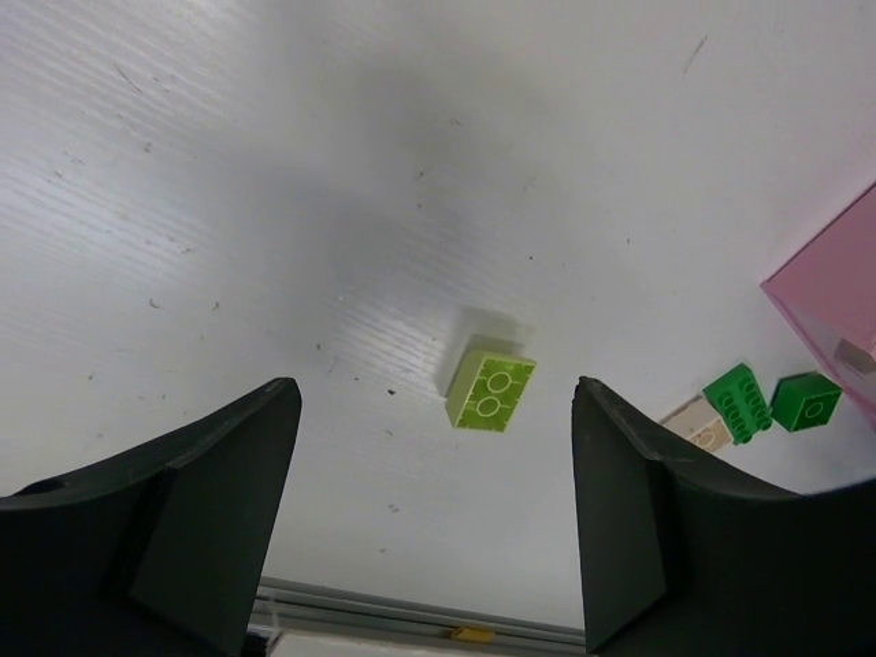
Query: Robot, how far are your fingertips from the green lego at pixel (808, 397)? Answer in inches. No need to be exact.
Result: 13
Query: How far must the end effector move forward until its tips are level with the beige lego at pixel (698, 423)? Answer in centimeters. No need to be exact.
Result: 9
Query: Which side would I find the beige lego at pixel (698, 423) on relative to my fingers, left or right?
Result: right
